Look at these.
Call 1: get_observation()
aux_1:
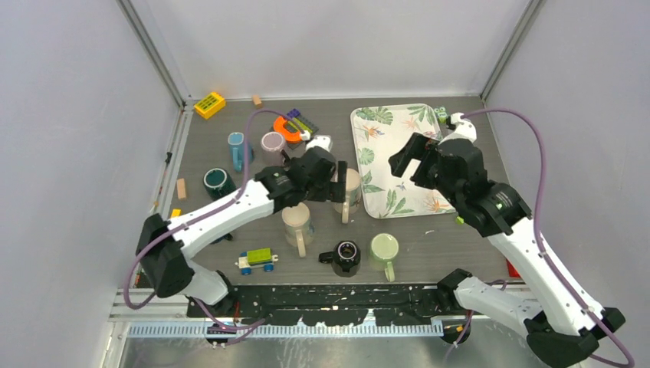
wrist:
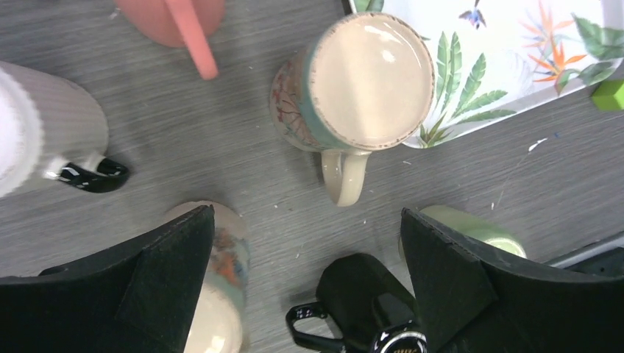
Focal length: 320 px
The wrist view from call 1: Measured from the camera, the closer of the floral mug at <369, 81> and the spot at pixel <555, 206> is the floral mug at <369, 81>.
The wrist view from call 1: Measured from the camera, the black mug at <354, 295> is 27.7 centimetres away.
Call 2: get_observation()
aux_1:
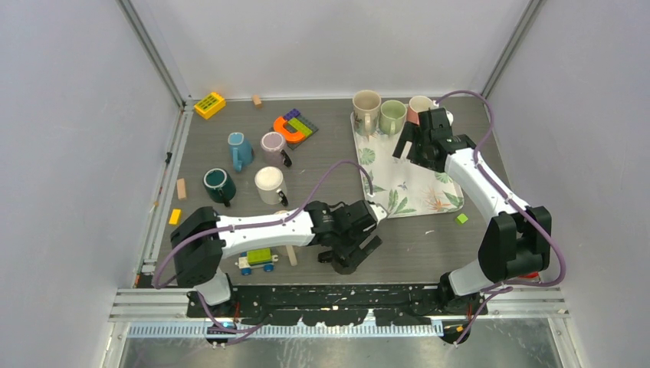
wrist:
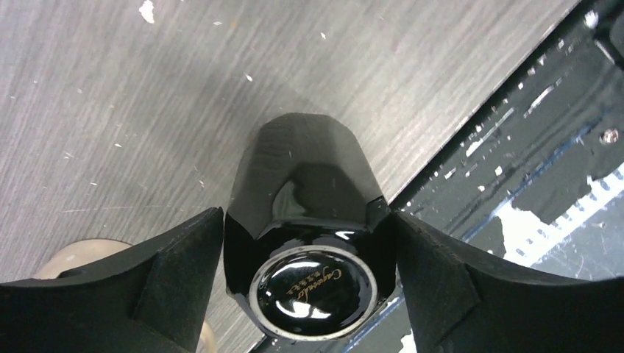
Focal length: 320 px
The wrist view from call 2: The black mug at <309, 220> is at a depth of 11.1 centimetres.
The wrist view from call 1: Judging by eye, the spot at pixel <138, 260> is 8.6 centimetres from the camera.
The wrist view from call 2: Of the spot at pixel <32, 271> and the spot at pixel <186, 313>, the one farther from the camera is the spot at pixel <32, 271>.
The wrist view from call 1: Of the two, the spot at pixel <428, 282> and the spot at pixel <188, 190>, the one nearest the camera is the spot at pixel <428, 282>.
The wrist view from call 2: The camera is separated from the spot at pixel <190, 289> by 11.2 centimetres.
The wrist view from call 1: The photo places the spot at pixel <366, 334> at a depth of 23.9 centimetres.
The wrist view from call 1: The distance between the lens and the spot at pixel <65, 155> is 20.7 centimetres.
